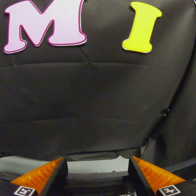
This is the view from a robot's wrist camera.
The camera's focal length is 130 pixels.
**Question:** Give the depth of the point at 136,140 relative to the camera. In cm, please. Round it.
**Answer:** 90 cm

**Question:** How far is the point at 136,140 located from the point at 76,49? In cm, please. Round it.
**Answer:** 84 cm

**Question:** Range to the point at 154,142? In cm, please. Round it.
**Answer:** 87 cm

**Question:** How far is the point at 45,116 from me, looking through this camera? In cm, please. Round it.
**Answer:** 62 cm

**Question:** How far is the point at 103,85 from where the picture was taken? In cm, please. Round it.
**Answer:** 59 cm

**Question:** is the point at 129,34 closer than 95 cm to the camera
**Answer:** yes

